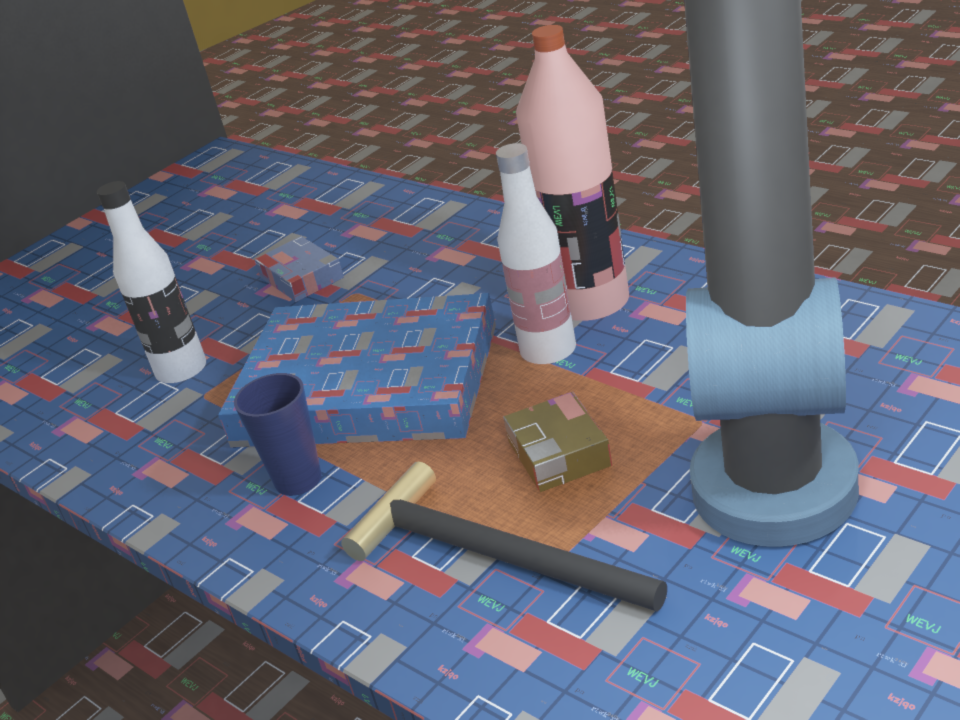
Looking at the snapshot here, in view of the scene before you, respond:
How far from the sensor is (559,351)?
1.30m

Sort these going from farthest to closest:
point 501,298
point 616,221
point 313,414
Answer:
point 501,298 → point 616,221 → point 313,414

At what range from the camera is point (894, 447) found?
3.639ft

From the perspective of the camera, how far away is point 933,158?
2863 mm

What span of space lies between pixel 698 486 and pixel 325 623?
0.34m

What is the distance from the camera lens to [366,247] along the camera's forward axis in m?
1.59

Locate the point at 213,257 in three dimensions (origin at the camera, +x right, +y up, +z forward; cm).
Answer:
(-34.8, 13.4, 164.6)

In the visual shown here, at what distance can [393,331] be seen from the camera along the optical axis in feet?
4.37

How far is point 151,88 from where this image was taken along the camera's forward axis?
186.4cm

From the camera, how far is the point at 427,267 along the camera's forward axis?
1522mm

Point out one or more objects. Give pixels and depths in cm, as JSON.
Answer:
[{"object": "box", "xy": [376, 366], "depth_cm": 128.4}]

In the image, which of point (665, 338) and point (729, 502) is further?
point (665, 338)

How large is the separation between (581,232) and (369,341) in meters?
0.25

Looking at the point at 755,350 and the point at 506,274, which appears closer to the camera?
the point at 755,350

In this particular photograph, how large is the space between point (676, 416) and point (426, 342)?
0.898 ft

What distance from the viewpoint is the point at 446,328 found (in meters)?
1.32

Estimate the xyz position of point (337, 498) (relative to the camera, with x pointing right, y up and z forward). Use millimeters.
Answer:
(-135, -131, 1193)

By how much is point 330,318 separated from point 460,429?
0.24 m
